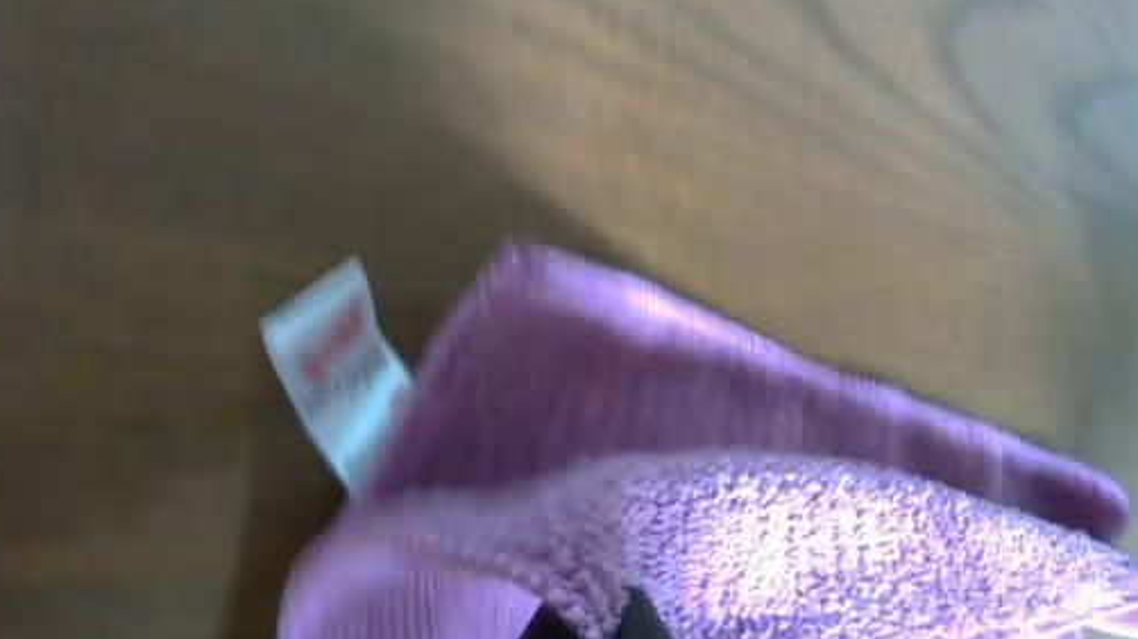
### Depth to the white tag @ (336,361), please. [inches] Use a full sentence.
From the viewpoint of this photo, the white tag @ (336,361) is 5.3 inches away.

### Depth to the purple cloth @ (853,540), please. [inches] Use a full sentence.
From the viewpoint of this photo, the purple cloth @ (853,540) is 7.4 inches away.

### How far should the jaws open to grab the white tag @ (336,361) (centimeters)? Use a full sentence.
The width of the white tag @ (336,361) is 2.0 centimeters.

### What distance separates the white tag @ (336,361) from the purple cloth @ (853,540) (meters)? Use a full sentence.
Between the white tag @ (336,361) and the purple cloth @ (853,540), the distance is 0.134 meters.

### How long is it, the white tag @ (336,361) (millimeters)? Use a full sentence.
Measured along its longest side, the white tag @ (336,361) is about 30 millimeters.

